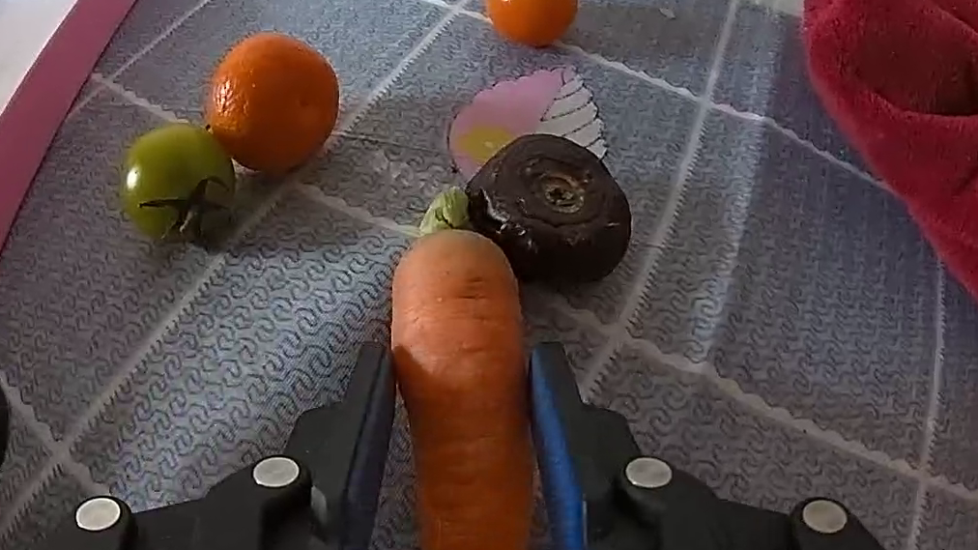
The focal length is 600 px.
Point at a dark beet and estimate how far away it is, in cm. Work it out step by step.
Position in the image: (545, 195)
Edge pixels: (498, 152), (609, 272)
Apparent size = √((609 - 498)² + (272 - 152)²) = 163 px
True size ≈ 4.2 cm
Distance from the camera = focal length · true size / apparent size = 600 · 4.2 / 163 = 15.5 cm
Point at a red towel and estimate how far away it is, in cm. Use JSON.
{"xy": [926, 78], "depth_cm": 13.9}
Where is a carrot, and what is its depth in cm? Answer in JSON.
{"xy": [459, 357], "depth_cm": 11.5}
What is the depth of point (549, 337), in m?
0.146
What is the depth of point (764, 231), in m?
0.166
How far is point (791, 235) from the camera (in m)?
0.166
